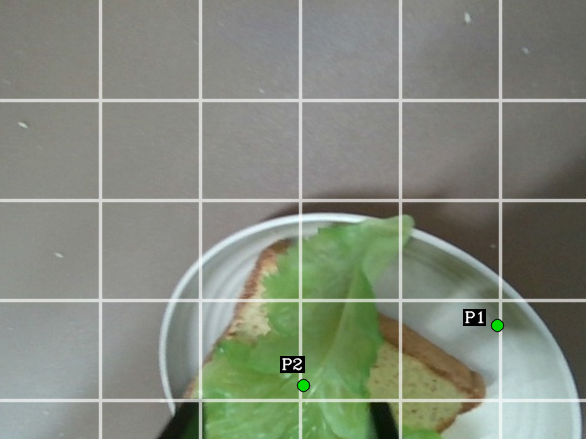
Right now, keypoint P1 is 10cm from the gripper tips.
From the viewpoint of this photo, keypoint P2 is 20cm away.
